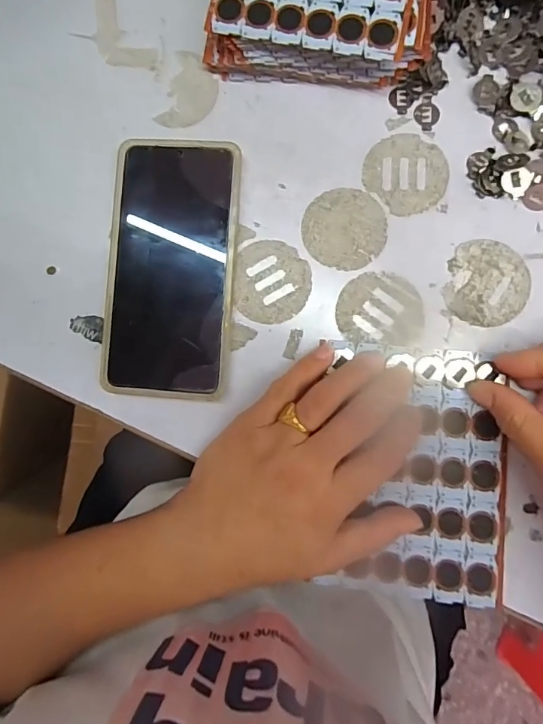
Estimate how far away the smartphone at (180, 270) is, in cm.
28.7
